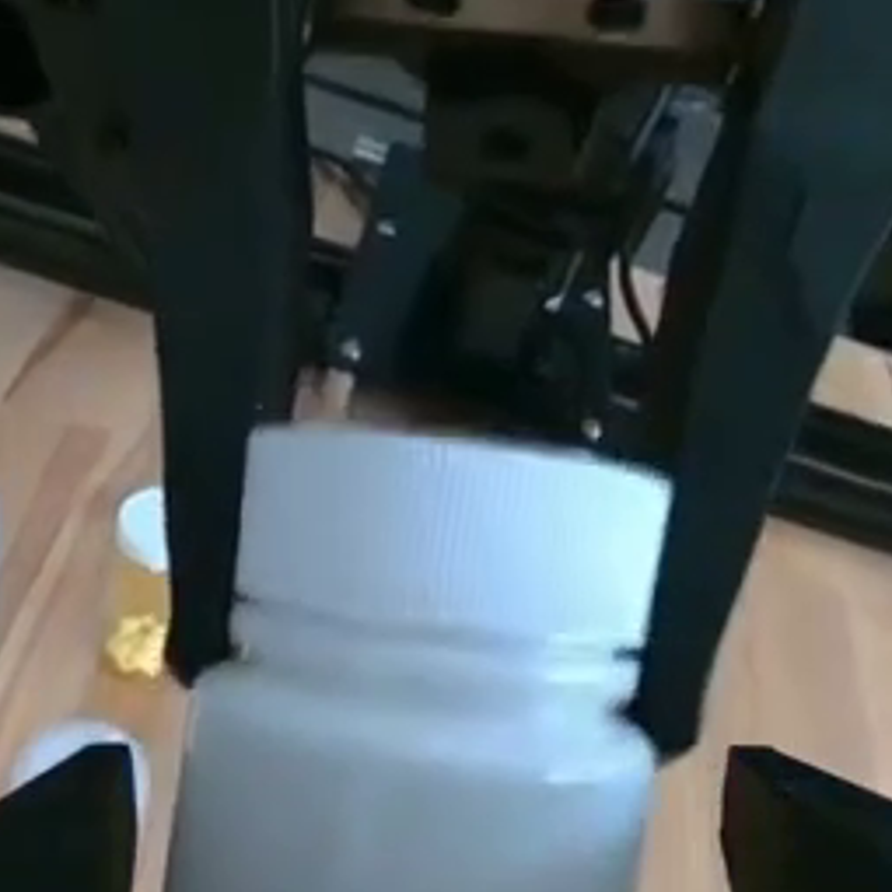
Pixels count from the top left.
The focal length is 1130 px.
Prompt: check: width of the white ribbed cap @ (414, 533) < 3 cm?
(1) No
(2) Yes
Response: 2

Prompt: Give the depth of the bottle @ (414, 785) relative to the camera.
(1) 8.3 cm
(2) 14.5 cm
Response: 1

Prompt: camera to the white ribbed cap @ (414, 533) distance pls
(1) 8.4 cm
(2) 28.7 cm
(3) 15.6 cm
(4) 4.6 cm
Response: 1

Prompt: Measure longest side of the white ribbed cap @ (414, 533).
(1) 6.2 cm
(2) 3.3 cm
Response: 2

